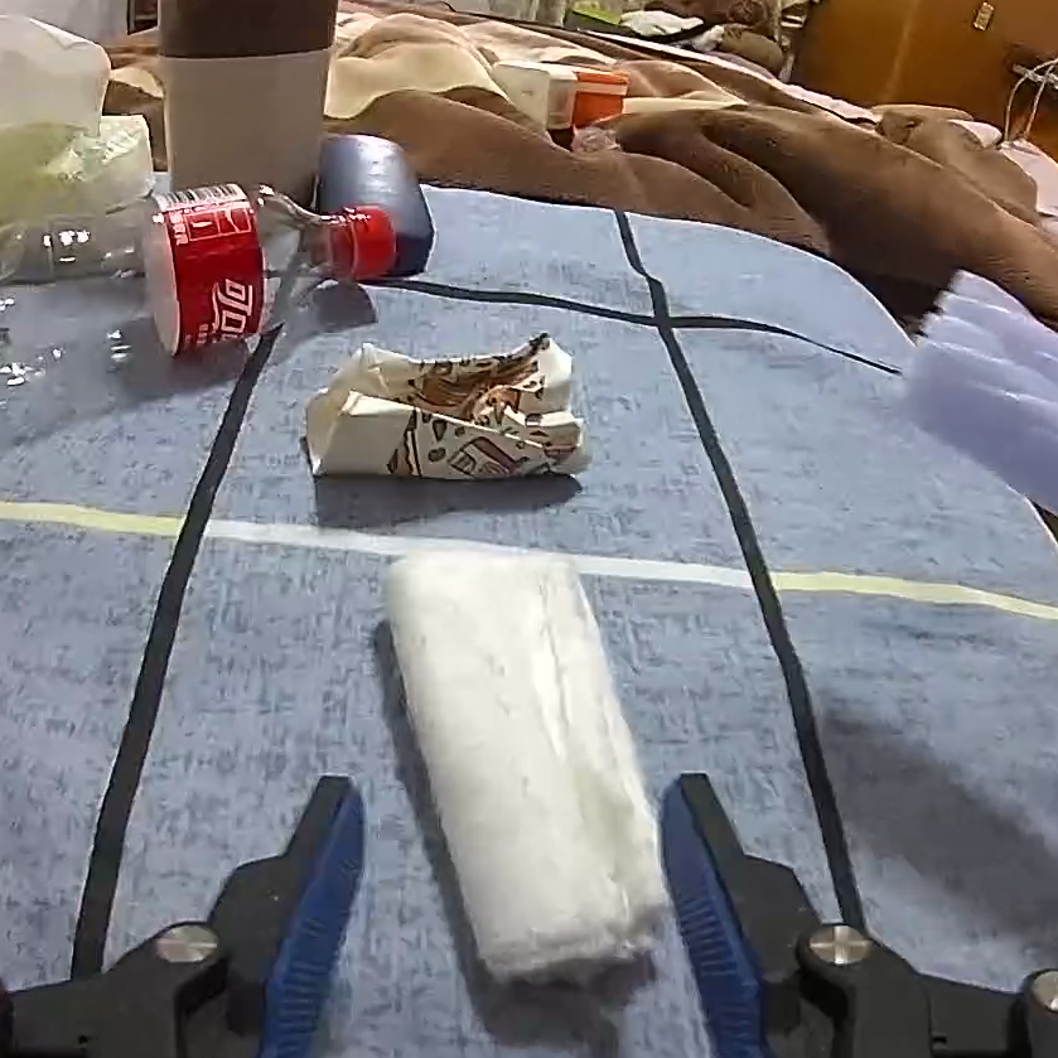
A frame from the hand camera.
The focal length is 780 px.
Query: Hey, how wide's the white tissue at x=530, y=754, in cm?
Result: 4.1
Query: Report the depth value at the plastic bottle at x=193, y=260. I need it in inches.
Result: 8.6
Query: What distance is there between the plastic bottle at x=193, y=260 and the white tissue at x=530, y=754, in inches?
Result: 7.4
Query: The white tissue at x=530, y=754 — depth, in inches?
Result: 5.8
